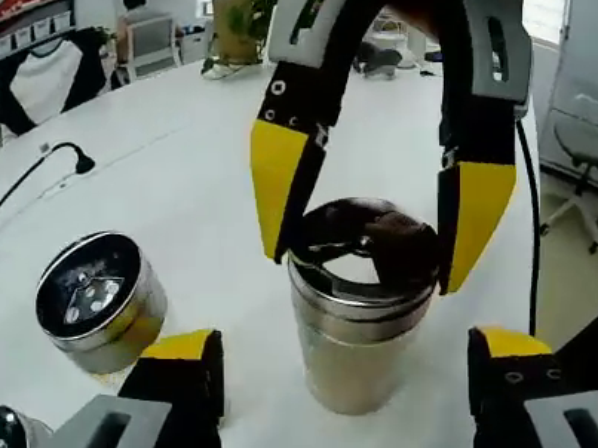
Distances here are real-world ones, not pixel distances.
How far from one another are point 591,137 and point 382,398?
1763mm

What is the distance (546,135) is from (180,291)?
2.142m

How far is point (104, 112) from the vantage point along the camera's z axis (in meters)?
0.679

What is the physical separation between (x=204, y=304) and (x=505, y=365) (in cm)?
21.0

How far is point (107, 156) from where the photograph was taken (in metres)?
0.457

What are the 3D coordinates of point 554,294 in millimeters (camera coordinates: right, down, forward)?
(1071, 340, 986)

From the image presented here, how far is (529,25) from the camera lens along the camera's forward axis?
4.347 feet

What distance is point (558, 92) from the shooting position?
4.064ft

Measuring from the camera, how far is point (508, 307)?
7.92 inches

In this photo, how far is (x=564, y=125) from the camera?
3.797ft

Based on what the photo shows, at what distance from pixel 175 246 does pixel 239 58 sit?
0.813 metres

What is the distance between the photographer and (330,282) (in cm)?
9.6

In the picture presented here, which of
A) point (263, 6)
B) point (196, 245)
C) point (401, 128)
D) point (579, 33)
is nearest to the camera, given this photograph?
point (196, 245)

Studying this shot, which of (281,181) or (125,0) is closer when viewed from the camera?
(281,181)

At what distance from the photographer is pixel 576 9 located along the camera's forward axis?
2.942 ft

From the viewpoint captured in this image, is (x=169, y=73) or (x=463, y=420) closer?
(x=463, y=420)

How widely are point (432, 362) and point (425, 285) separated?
0.124 m

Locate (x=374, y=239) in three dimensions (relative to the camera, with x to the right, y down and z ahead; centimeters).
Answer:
(2.6, 0.5, 10.5)

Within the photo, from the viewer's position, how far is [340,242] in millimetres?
106

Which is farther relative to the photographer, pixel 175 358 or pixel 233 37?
pixel 233 37

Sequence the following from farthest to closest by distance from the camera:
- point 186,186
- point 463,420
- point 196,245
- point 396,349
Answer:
point 186,186 > point 196,245 > point 463,420 > point 396,349

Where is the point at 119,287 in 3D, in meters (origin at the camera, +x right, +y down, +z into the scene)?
(-0.061, 0.022, 0.091)

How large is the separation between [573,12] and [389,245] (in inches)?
81.48
